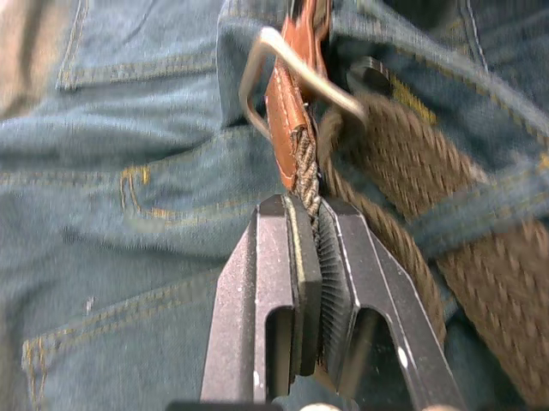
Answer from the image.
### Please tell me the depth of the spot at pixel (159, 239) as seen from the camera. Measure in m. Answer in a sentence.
The spot at pixel (159, 239) has a depth from the camera of 0.163 m.

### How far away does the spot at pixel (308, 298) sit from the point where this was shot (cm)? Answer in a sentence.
The camera sees the spot at pixel (308, 298) at a depth of 6.5 cm.

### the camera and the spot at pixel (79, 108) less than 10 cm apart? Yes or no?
no

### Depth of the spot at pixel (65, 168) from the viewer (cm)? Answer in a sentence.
The estimated depth of the spot at pixel (65, 168) from the camera is 19.0 cm.

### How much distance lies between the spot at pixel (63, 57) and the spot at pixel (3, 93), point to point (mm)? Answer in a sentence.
In the real scene, the spot at pixel (63, 57) and the spot at pixel (3, 93) are separated by 52 mm, point to point.

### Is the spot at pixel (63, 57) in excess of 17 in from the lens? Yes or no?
no

